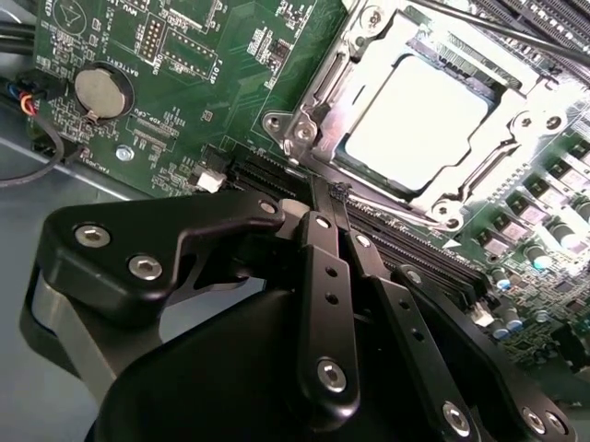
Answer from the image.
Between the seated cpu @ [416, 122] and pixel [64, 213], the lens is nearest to pixel [64, 213].
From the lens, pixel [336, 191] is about 154 mm away.
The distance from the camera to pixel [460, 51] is 127 mm.
